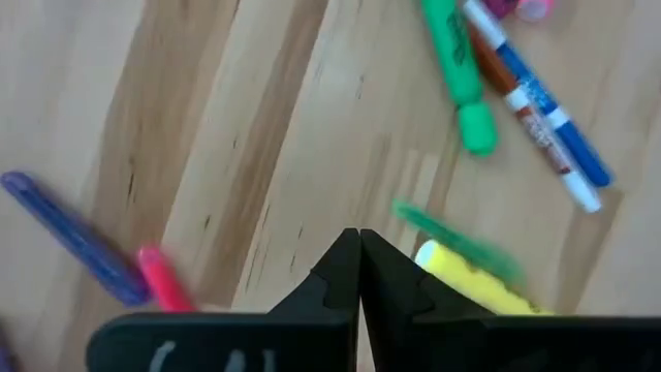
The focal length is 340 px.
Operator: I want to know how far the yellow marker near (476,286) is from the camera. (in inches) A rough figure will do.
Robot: 7
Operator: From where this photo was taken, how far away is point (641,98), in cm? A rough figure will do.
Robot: 21
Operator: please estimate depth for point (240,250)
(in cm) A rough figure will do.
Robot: 18
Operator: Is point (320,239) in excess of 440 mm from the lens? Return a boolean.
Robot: False
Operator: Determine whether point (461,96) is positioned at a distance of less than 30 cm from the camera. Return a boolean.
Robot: True
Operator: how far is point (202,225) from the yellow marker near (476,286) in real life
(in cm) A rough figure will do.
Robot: 15
